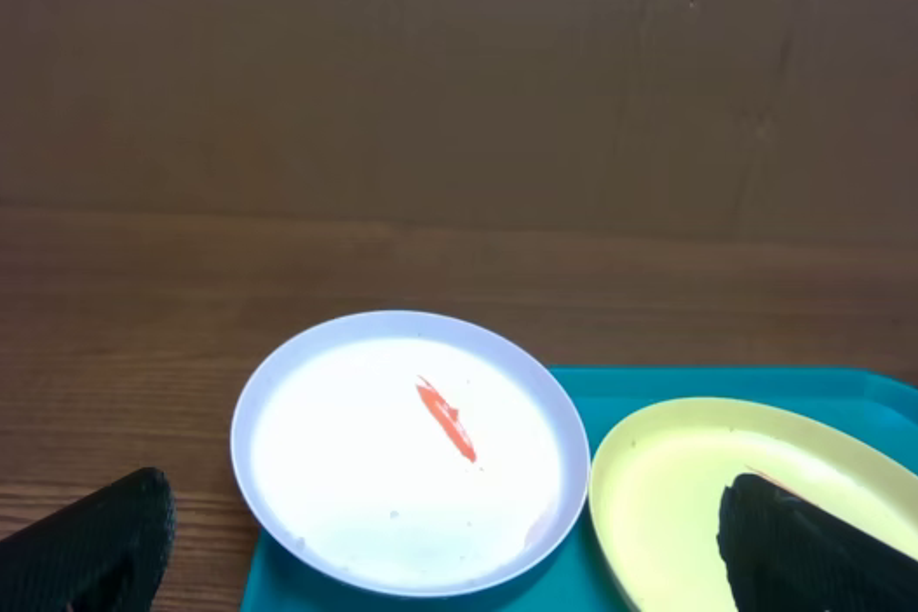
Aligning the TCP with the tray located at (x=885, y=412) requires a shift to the right.
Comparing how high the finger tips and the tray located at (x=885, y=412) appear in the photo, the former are lower.
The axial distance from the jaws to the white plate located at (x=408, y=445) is 171 millimeters.
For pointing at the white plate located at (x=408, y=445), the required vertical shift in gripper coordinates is down.
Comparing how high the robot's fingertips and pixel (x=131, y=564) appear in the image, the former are higher.
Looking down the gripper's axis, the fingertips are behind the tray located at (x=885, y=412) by 226 millimeters.
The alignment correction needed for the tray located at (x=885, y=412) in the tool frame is 286 millimeters to the right and 155 millimeters down.
